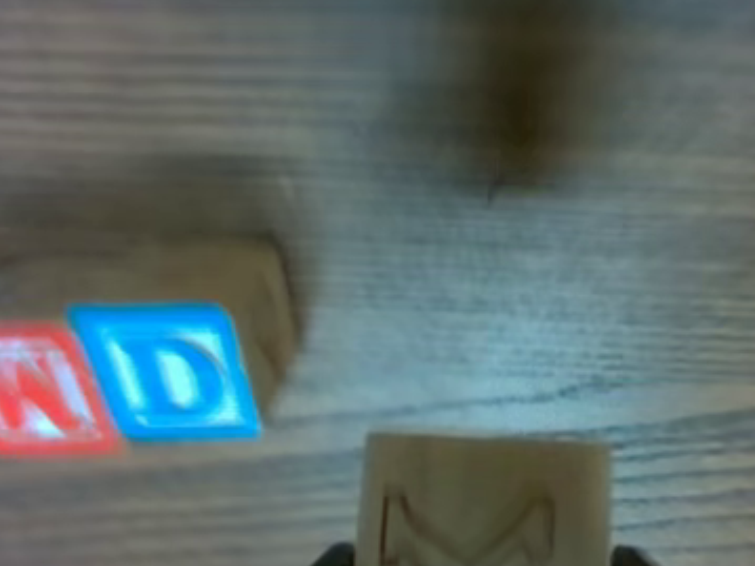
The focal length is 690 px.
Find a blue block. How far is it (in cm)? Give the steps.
Position in the image: (162, 348)
Edge pixels: (94, 374), (244, 370)
Size in pixels = sqrt((244 - 94)^2 + (374 - 370)^2) = 150 px
Actual size ≈ 2.9 cm
Depth = focal length * actual size / size in pixels = 690 * 2.9 / 150 = 13.3 cm
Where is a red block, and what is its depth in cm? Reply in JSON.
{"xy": [13, 365], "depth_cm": 12.8}
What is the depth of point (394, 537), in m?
0.079
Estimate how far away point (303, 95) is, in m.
0.130
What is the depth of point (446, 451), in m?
0.081
